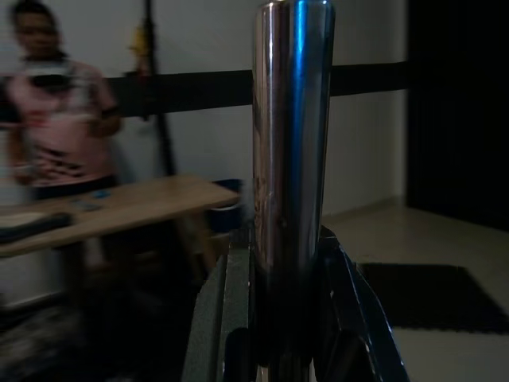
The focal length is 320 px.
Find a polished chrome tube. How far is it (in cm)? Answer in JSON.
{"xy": [294, 33], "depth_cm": 6.4}
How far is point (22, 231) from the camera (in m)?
0.860
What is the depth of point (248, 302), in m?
0.066
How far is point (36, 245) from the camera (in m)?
0.833
